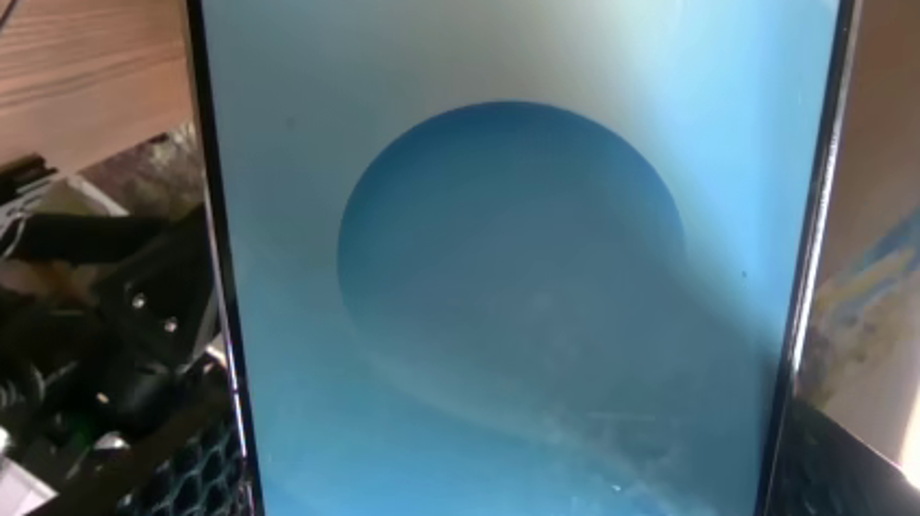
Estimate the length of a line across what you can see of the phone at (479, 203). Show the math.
Actual span ≈ 6.9 cm
Endpoints: (210, 200), (824, 207)
Span in the image = √((824 − 210)² + (207 − 200)²) = 614 px
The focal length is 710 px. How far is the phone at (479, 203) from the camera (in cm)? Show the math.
Distance from the camera = focal length × actual span / span in the image = 710 × 6.9 / 614 = 8.0 cm
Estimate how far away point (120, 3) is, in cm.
51.9
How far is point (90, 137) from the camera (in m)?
0.659
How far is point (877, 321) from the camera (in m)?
2.599
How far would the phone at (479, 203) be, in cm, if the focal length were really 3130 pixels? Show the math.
Distance from the camera = focal length × actual span / span in the image = 3130 × 6.9 / 614 = 35.2 cm
